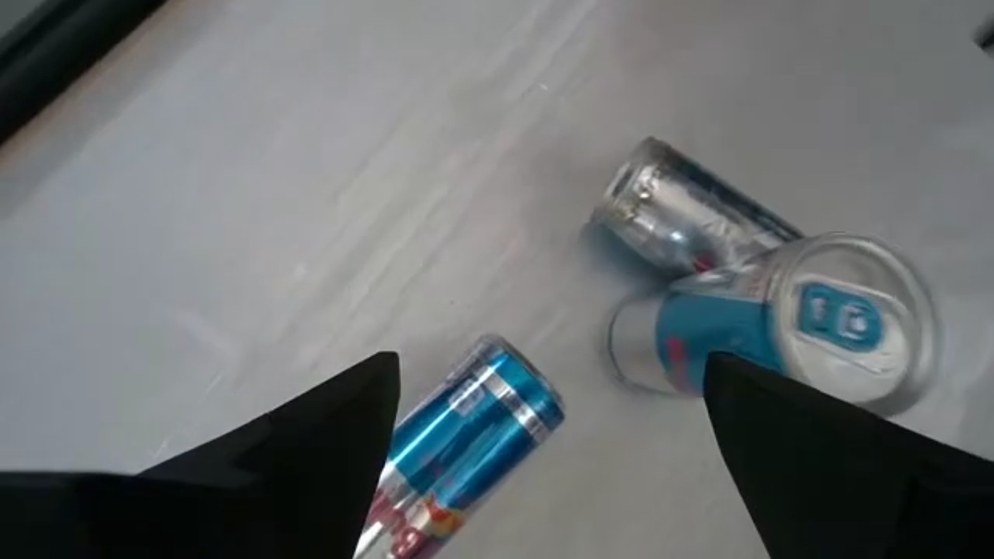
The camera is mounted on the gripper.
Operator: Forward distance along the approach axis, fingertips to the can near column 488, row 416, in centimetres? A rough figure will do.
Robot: roughly 7 cm
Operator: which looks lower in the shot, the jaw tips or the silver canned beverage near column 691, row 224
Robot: the jaw tips
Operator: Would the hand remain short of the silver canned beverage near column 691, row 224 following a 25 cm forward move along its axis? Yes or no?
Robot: no
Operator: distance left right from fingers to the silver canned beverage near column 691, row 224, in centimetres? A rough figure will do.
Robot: 7 cm to the right
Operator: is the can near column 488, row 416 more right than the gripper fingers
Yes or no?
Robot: no
